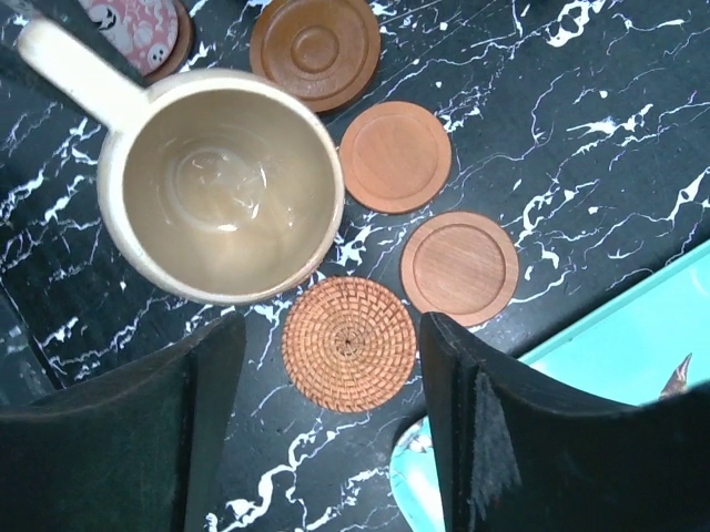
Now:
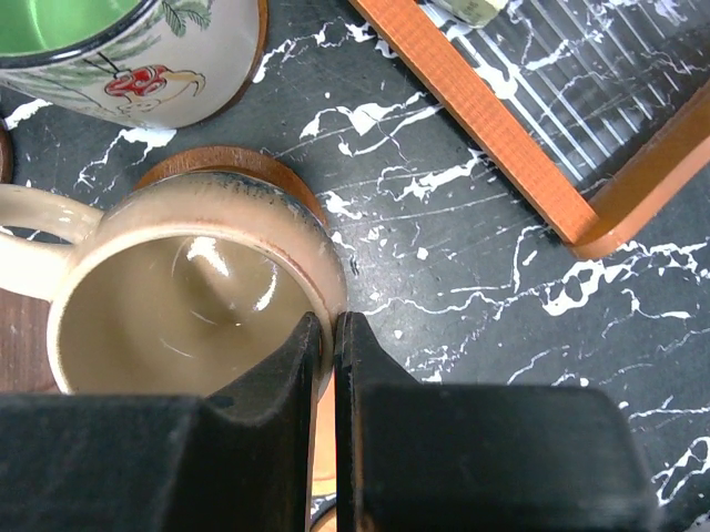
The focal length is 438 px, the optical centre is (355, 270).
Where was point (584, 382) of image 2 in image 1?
[602, 95]
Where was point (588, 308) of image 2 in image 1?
[586, 35]
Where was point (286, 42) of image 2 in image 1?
out of view
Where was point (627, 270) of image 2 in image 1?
[611, 0]
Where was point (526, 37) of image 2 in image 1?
out of view
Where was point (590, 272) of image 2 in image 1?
[579, 8]
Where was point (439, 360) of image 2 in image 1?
[475, 98]
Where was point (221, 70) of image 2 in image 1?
out of view
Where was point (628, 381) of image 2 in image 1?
[645, 86]
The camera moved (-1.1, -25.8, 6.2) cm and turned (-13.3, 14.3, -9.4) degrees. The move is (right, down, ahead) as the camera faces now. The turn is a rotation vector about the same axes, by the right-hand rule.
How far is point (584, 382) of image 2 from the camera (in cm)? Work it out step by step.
In image 1: (602, 95)
Lens distortion: small
Corrected for the turn = (602, 95) rotated by (13.3, -14.3, 9.4) degrees = (524, 28)
Disparity in y = 28 - 382 = -354 px
Pixels from centre = 28 - 270 = -242 px
Depth = (focal length * move down - pixels from centre * move ahead) / disparity = (438 * (-25.8) - (-242) * 6.2) / (-354) = (-11300.4 - (-1500.4)) / (-354) = -9800 / (-354) = 27.7 cm
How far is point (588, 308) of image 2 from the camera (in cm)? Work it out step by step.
In image 1: (586, 35)
Lens distortion: small
Corrected for the turn = (586, 35) rotated by (13.3, -14.3, 9.4) degrees = (527, -43)
Disparity in y = -43 - 308 = -351 px
Pixels from centre = -43 - 270 = -313 px
Depth = (focal length * move down - pixels from centre * move ahead) / disparity = (438 * (-25.8) - (-313) * 6.2) / (-351) = (-11300.4 - (-1940.6)) / (-351) = -9359.8 / (-351) = 26.7 cm
